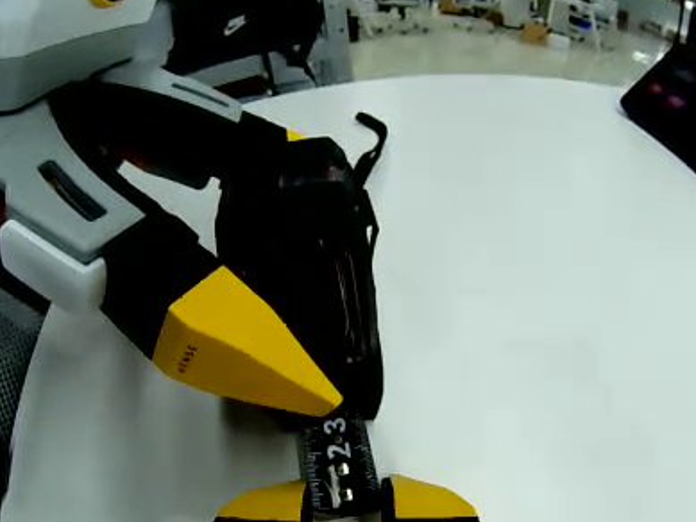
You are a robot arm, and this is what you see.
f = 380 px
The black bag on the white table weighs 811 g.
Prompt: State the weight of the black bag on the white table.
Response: 811 g

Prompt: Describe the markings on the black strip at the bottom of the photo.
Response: White numbers and ruler ticks

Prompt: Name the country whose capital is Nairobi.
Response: Nairobi is the capital of Kenya.

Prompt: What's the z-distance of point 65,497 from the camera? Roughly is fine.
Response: I'd say 0.12 m.

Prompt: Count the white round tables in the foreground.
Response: One

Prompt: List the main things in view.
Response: White table, grey and black robot gripper with yellow tips, black bag, black measuring strip, black bag with a Nike logo

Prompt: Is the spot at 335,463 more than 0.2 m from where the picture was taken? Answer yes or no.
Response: no

